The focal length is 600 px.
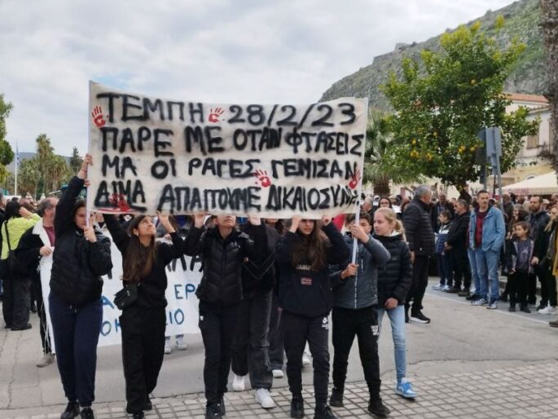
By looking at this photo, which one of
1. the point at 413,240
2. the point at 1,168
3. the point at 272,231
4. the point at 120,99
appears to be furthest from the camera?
the point at 1,168

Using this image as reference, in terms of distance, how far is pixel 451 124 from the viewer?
69.1 feet

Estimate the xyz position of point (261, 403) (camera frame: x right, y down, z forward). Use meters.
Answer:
(-0.16, 1.71, 5.34)

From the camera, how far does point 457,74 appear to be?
811 inches

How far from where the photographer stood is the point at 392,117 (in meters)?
23.1

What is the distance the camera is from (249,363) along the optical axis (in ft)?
18.4

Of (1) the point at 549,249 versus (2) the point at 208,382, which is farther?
(1) the point at 549,249

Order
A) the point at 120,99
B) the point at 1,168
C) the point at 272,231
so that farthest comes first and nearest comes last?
the point at 1,168 → the point at 272,231 → the point at 120,99

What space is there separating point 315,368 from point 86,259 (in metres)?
2.06

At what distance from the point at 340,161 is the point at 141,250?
1.81m

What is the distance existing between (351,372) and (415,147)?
16.1m

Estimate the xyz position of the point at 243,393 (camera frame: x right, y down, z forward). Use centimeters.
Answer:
(-33, 175, 572)

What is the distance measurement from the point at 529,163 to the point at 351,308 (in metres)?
51.4

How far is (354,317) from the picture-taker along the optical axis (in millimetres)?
5196

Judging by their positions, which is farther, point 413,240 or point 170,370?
point 413,240

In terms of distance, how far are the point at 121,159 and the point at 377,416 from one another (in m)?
3.01

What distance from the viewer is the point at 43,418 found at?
4.89 metres

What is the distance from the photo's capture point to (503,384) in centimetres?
623

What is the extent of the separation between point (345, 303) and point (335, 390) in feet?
2.70

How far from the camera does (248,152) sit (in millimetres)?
5019

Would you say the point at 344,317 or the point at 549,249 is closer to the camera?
the point at 344,317

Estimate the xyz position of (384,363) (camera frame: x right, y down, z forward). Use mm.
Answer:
(1169, 1718, 6844)

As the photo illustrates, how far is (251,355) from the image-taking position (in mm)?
5611
